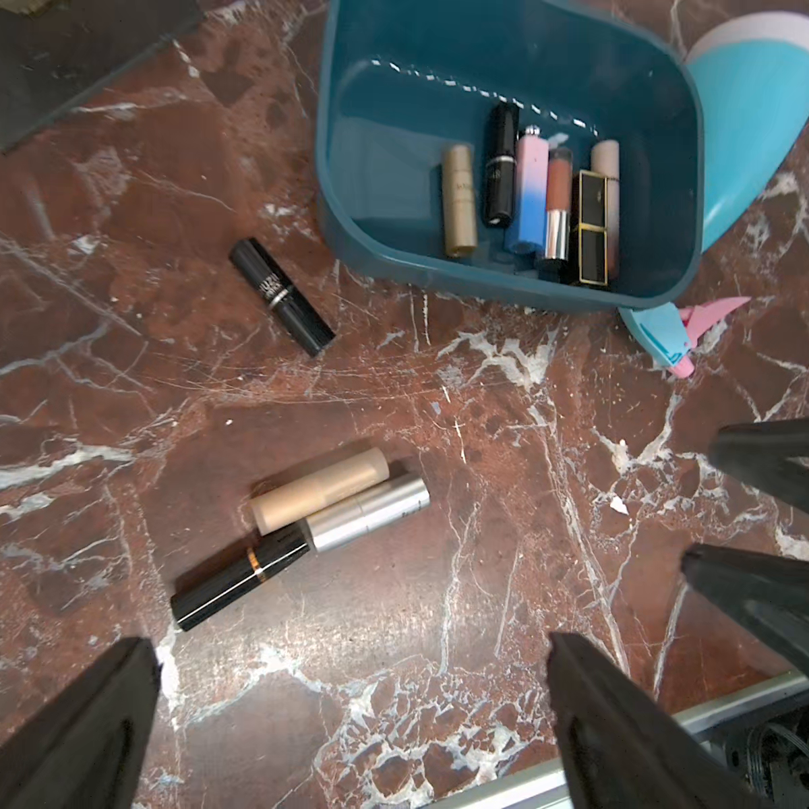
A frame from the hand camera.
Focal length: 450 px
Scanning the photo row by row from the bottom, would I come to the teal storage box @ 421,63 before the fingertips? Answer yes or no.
no
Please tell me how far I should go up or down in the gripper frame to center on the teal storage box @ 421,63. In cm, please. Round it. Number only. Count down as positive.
-14
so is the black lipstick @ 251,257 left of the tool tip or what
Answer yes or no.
yes
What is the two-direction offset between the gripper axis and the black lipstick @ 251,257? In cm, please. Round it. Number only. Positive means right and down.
(-6, -4)
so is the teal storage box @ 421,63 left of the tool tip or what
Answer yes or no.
no
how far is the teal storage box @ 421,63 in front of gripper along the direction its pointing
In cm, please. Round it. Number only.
31
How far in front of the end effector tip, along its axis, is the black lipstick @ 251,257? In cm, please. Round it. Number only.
21
